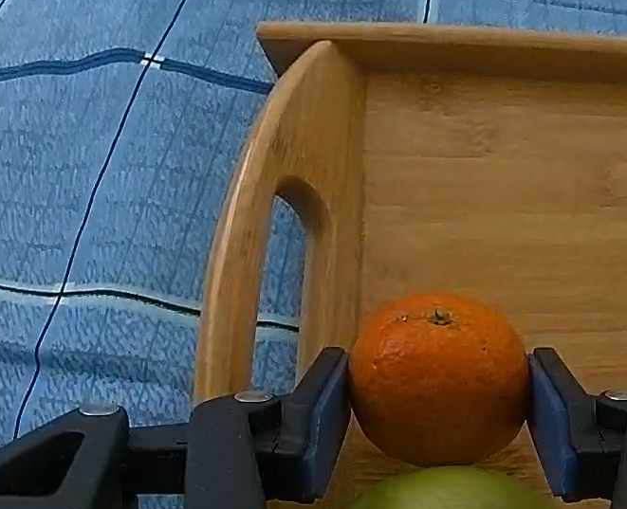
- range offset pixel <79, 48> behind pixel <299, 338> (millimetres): 91
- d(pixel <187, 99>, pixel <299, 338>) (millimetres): 115
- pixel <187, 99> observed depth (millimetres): 265
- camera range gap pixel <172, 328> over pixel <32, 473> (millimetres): 118
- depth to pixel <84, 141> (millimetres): 256
